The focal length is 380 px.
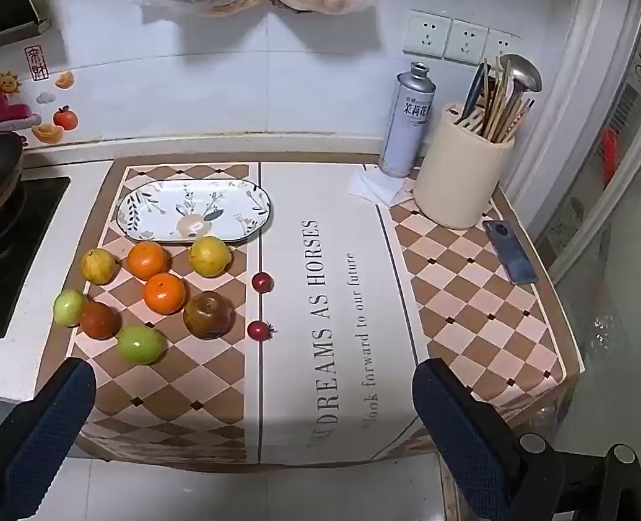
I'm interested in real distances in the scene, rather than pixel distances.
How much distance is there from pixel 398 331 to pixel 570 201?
0.559m

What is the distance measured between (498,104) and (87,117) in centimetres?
79.9

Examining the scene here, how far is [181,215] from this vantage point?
0.644 metres

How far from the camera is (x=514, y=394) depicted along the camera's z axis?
1.720 ft

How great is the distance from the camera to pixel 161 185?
66.8 centimetres

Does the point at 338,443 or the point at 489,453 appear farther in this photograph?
the point at 338,443

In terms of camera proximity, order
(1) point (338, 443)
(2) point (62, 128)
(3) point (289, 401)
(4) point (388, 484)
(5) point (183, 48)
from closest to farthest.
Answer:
(3) point (289, 401)
(1) point (338, 443)
(5) point (183, 48)
(2) point (62, 128)
(4) point (388, 484)

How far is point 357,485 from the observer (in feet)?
3.527

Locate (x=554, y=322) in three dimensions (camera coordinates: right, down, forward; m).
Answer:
(0.435, 0.112, 0.600)

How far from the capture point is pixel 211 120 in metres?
0.729

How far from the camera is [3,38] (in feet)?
1.300

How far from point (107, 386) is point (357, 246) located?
454mm

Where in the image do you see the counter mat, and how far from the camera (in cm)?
[319,326], 55.1 cm

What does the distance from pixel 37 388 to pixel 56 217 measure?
36.4cm

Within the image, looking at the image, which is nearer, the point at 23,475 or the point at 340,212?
the point at 23,475

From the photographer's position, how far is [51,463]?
0.216ft

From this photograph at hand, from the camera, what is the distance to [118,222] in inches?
23.27

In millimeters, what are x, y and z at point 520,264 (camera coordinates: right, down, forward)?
(390, 10, 668)
